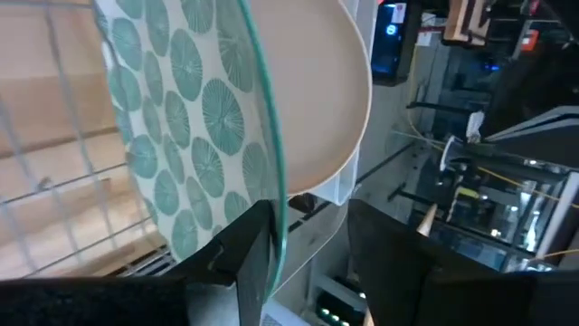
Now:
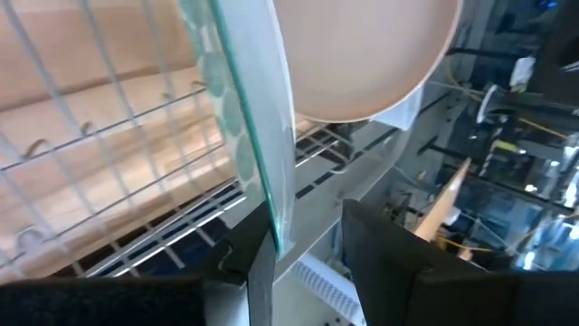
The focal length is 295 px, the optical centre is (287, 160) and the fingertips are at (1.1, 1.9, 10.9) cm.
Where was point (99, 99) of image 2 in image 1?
[60, 155]
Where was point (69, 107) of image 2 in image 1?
[29, 163]
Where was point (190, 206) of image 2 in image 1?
[143, 263]
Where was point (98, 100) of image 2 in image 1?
[59, 157]
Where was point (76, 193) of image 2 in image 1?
[20, 249]
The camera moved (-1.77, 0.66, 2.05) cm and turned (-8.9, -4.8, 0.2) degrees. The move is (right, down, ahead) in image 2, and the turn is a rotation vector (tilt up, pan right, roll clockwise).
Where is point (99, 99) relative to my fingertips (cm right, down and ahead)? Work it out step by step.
Match in image 1: (60, 155)
Lens distortion: small, but the parallax is too slight for a reliable depth
Depth ≈ 21.4 cm
Right of the camera ≈ -13.8 cm
Down from the camera ≈ -4.5 cm
From the fingertips = (right, down, depth) - fingertips = (-13.8, -4.5, 21.4) - (1.1, 1.9, 10.9) = (-14.9, -6.4, 10.5) cm
Between the fingers? no
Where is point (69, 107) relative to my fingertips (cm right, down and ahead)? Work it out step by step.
Match in image 1: (29, 163)
Lens distortion: small, but the parallax is too slight for a reliable depth
Depth ≈ 20.2 cm
Right of the camera ≈ -15.2 cm
Down from the camera ≈ -3.7 cm
From the fingertips = (right, down, depth) - fingertips = (-15.2, -3.7, 20.2) - (1.1, 1.9, 10.9) = (-16.3, -5.6, 9.3) cm
Between the fingers? no
